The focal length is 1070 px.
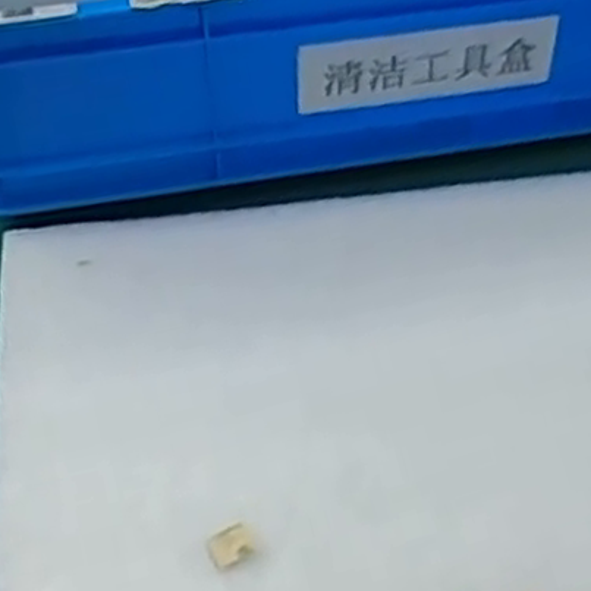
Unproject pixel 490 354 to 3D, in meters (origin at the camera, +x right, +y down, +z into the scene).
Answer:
(0.066, 0.020, 0.359)

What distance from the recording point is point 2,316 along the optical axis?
0.379 m

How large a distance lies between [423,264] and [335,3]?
9.7 cm

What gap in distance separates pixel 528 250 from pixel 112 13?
0.168 metres

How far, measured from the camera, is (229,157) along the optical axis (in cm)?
41.3

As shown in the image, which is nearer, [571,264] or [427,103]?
[571,264]

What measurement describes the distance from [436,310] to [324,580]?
0.345ft

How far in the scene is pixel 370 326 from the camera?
36.6cm

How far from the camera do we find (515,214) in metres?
0.401

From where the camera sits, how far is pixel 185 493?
1.097ft

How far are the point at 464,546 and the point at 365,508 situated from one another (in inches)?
1.24

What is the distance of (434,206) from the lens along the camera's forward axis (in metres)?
0.407

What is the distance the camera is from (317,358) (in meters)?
0.358

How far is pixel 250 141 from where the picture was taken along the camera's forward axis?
411mm

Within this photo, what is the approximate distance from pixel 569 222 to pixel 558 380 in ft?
0.244

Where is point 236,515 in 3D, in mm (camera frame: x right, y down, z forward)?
(-18, 67, 328)

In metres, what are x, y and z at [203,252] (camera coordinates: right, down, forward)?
(-0.033, -0.015, 0.390)

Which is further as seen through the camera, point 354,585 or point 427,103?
point 427,103

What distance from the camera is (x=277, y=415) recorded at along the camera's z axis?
0.347 meters

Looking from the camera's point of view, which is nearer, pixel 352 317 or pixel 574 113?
pixel 352 317

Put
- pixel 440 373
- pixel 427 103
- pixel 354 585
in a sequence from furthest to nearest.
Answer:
pixel 427 103 > pixel 440 373 > pixel 354 585

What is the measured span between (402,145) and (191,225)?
0.313ft

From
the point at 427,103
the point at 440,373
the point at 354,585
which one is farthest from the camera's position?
the point at 427,103
